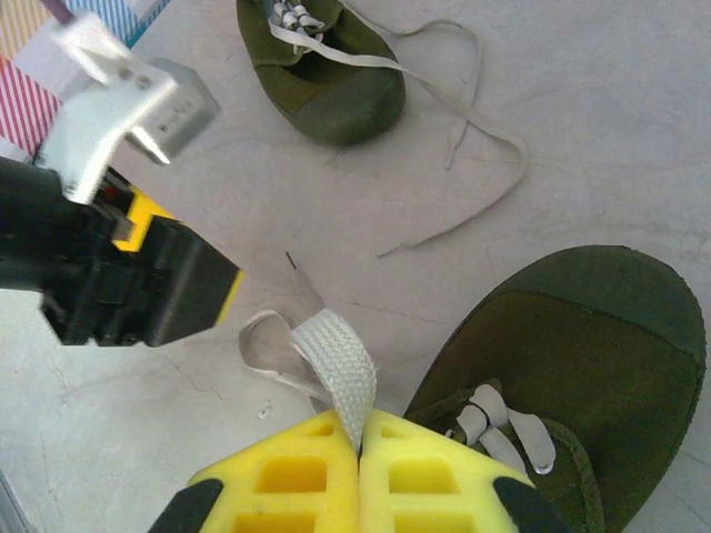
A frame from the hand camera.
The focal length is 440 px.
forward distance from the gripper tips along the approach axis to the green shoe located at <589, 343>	0.086m
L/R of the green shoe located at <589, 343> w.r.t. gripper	Right
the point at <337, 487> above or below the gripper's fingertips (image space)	Below
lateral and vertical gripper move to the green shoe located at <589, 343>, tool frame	Right 0.101m, down 0.039m
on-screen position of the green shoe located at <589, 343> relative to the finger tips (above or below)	Above
